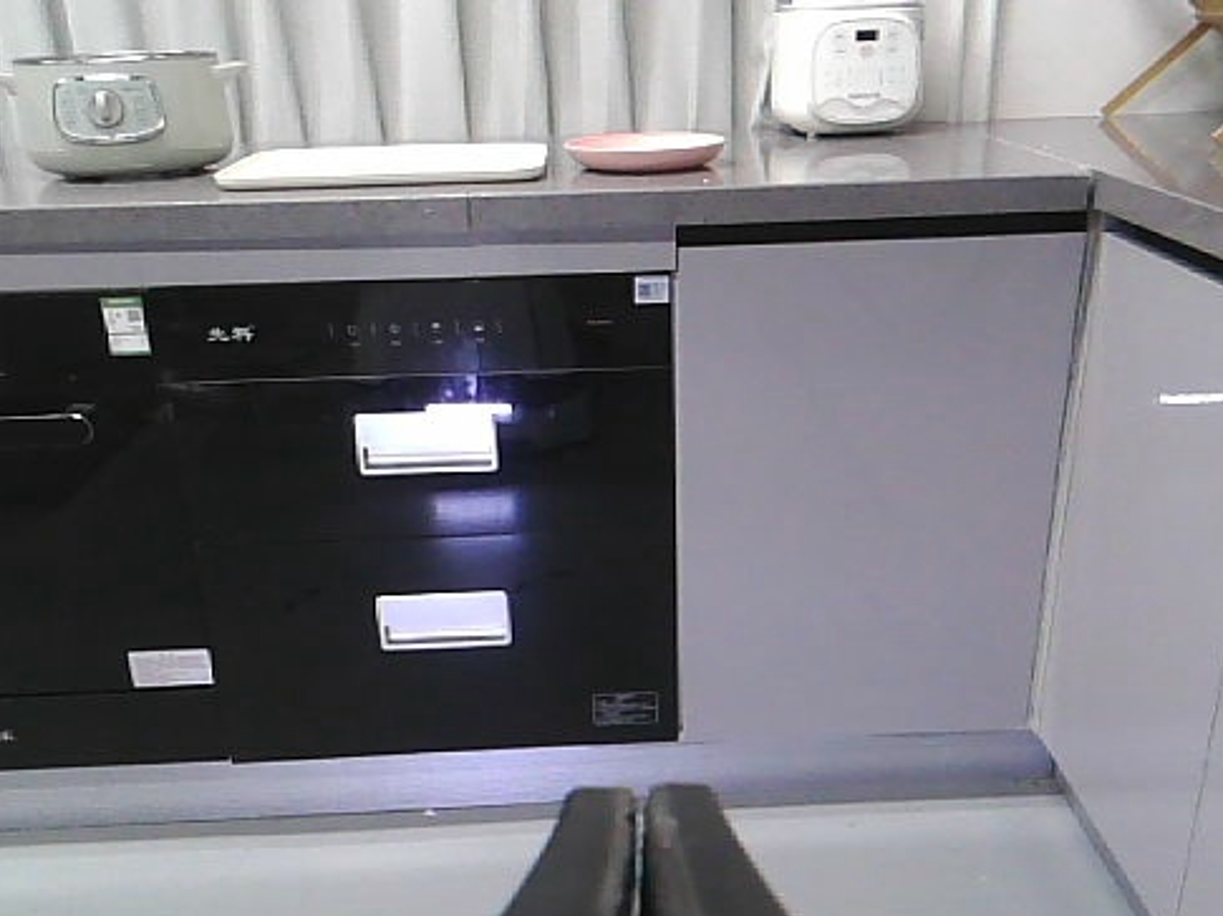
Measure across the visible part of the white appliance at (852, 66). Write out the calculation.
Real size ≈ 20.3 cm
Edge pixels: (772, 66), (919, 66)
Apparent size = 919 - 772 = 147 px
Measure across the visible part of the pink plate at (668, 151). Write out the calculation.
Real size ≈ 17.2 cm
Edge pixels: (574, 156), (720, 149)
Apparent size = √((720 - 574)² + (156 - 149)²) = 146 px
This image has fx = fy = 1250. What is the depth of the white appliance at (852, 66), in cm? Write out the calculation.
Depth = focal length × real size / apparent size = 1250 × 20.3 / 147 = 172.6 cm
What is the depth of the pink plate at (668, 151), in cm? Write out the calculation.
Depth = focal length × real size / apparent size = 1250 × 17.2 / 146 = 147.3 cm
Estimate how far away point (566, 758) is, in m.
1.68
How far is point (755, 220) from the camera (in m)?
1.37
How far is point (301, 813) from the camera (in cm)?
169.6
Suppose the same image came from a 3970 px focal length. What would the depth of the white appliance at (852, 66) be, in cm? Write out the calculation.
Depth = focal length × real size / apparent size = 3970 × 20.3 / 147 = 548.2 cm
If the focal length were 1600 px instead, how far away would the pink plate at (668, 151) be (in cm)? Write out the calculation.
Depth = focal length × real size / apparent size = 1600 × 17.2 / 146 = 188.5 cm
